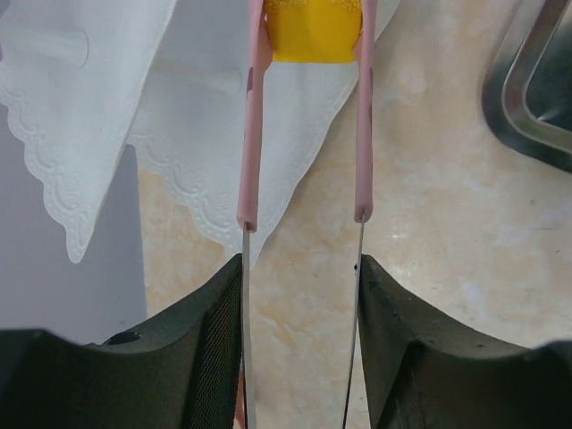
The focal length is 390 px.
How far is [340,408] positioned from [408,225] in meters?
0.161

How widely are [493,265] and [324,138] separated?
5.76 inches

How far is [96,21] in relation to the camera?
0.221m

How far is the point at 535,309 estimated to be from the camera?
21.5cm

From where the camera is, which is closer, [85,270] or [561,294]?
[561,294]

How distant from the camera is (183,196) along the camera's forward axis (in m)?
0.375

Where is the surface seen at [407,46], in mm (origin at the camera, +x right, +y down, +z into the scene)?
(80, -110, 248)

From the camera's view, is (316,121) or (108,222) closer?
(316,121)

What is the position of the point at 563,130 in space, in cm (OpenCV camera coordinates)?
(14.9, -4.5, 19.8)

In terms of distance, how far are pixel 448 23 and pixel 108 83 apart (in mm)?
202

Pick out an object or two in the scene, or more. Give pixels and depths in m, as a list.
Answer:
- white three-tier stand (88, 98): 0.240 m
- yellow wedge (313, 29): 0.172 m

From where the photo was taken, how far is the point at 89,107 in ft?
0.776

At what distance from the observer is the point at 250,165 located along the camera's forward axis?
0.143 meters

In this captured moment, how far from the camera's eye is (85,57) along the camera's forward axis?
235mm

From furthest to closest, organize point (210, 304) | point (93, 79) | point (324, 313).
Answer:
point (324, 313) → point (93, 79) → point (210, 304)

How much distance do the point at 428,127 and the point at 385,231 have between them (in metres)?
0.075

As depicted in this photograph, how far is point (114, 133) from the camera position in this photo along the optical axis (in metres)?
0.206

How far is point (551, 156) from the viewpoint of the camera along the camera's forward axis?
0.648 ft
